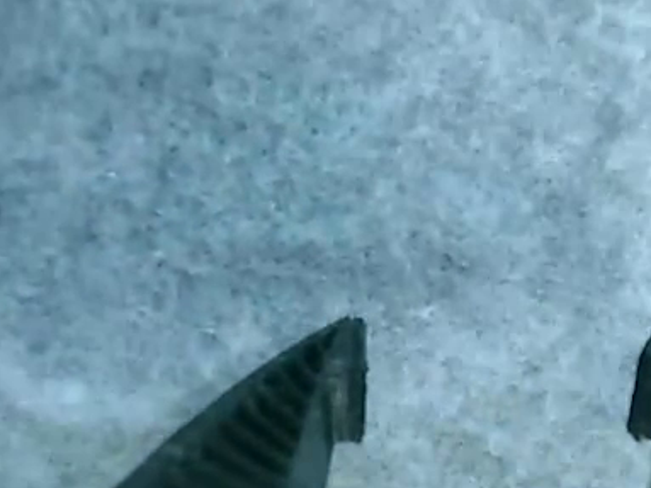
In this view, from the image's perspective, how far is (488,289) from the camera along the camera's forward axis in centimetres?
12.7

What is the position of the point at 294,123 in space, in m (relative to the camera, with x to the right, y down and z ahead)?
(-0.005, -0.019, 0.124)

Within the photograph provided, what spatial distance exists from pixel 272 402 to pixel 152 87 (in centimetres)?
5.4

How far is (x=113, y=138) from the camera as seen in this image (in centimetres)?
12.6

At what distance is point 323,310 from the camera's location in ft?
0.424

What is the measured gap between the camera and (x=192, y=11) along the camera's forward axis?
0.122 m

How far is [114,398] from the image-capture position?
5.27 inches

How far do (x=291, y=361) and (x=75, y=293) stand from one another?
0.041 metres

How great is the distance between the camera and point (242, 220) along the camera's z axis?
12.7cm

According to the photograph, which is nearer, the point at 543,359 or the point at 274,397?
the point at 274,397

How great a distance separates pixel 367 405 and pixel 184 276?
37mm

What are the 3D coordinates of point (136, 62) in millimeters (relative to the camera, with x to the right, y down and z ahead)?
(-29, -29, 124)

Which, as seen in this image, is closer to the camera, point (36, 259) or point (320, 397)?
point (320, 397)

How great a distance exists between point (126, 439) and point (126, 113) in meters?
0.054

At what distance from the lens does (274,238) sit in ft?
0.419

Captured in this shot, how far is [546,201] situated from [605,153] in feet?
0.042

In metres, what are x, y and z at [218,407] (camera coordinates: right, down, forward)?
(-0.014, 0.021, 0.103)

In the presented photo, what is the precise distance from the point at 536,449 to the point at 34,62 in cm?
10.4

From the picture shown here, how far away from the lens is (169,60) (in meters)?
0.124

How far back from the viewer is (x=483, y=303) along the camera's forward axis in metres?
0.128

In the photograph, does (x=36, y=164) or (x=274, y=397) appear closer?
(x=274, y=397)
